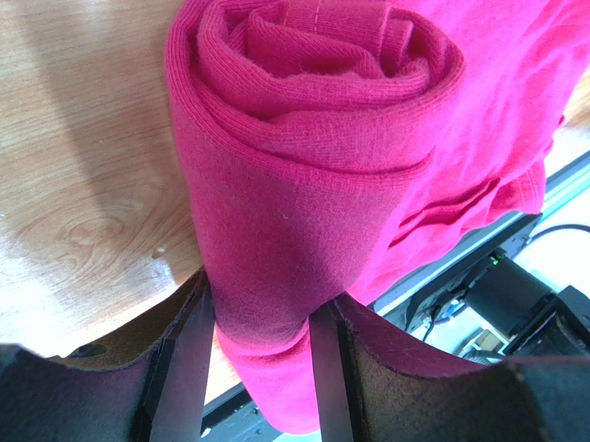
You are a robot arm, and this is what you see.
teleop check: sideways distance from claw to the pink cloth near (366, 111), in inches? Right 0.9 in.
